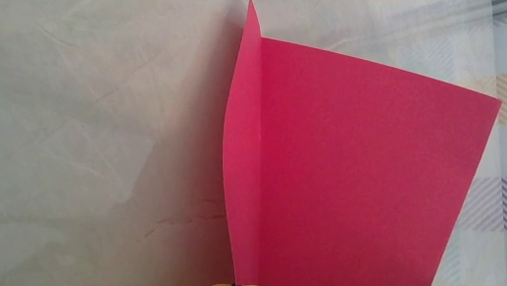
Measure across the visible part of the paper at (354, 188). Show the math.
Actual size ≈ 7.0 cm
Edges: (224, 137), (452, 227)
Size in the image = √((452 - 224)² + (227 - 137)²) = 245 px
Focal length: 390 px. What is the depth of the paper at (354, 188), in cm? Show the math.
Distance from the camera = focal length × actual size / size in the image = 390 × 7.0 / 245 = 11.1 cm
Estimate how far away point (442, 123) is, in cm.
10.8
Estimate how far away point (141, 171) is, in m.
0.094
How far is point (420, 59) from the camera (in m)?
0.283
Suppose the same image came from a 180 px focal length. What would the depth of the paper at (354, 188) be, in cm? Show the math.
Distance from the camera = focal length × actual size / size in the image = 180 × 7.0 / 245 = 5.1 cm
